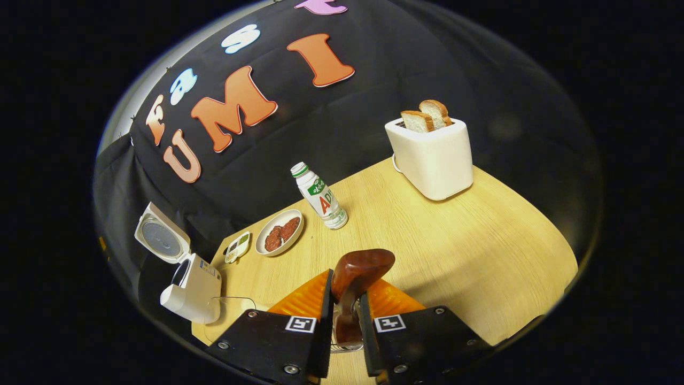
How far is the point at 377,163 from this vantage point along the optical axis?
62.2cm

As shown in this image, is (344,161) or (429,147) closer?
(429,147)

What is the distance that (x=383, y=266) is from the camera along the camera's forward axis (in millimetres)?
80

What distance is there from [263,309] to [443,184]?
47.8 cm

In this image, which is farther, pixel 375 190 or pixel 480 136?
pixel 480 136

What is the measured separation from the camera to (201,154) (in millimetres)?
560

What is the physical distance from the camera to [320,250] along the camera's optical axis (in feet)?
1.223

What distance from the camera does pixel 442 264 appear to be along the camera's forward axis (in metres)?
0.207

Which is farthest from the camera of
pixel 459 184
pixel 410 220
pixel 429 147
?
pixel 410 220

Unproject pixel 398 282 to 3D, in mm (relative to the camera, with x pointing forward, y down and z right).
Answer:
(222, 150, 83)

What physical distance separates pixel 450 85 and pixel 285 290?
95.4cm

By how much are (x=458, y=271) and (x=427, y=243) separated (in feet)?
0.278

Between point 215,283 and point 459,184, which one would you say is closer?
point 459,184

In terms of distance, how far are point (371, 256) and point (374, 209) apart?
326 millimetres

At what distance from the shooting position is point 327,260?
1.105ft

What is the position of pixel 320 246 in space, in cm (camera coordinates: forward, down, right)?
(38.5, 13.5, -5.5)

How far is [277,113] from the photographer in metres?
0.517

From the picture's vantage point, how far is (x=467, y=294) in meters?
0.144

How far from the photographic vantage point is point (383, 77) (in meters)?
0.462

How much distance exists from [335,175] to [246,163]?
0.385m

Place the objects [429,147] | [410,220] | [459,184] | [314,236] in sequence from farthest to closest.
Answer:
[314,236] > [410,220] > [459,184] > [429,147]

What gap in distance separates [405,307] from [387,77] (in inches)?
27.12

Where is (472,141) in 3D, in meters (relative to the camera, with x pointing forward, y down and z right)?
(0.595, -0.286, 0.599)
